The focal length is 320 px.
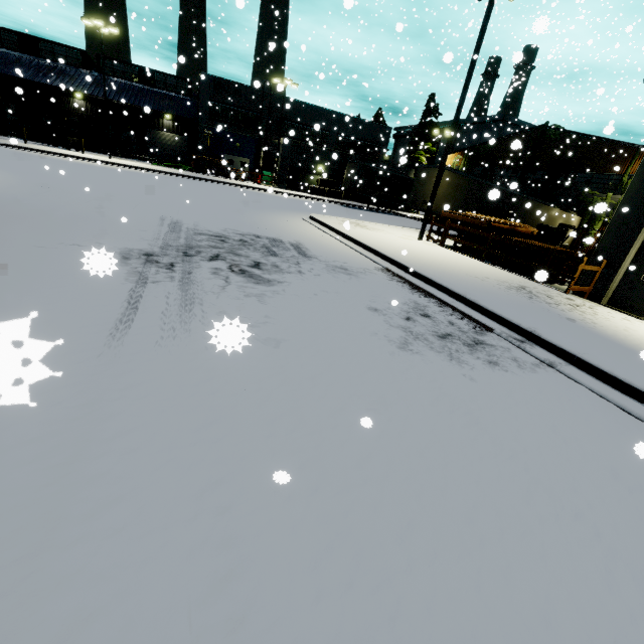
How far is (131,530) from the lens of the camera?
198 centimetres

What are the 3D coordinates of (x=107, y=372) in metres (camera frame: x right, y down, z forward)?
(-2.17, 0.51, 3.25)

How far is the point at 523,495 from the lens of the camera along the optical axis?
2.78m

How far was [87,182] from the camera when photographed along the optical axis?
1511cm

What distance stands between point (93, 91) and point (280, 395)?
4734 centimetres

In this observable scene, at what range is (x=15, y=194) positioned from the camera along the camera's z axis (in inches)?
392

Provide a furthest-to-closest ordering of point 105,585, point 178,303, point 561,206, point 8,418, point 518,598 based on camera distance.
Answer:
point 561,206
point 178,303
point 8,418
point 518,598
point 105,585

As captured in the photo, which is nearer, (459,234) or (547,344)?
(547,344)

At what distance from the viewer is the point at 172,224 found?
10156 mm

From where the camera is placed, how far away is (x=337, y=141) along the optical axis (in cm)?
4347

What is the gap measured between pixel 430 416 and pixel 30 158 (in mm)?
27887

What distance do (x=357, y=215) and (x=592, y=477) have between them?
24.6 meters

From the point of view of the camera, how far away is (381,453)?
294 centimetres

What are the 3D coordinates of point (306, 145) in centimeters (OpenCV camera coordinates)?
(-169, -1914, 3491)

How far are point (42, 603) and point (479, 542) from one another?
263cm

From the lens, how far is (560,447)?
347 centimetres

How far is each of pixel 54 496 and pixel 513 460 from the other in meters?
3.77

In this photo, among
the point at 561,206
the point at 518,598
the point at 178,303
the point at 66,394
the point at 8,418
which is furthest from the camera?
the point at 561,206

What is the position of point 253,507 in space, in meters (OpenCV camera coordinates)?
(-0.48, 1.30, 2.25)

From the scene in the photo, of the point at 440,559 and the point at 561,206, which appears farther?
the point at 561,206

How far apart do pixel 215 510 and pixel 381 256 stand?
976 centimetres

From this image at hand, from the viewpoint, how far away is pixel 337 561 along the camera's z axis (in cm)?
202

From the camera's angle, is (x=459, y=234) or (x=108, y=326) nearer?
(x=108, y=326)
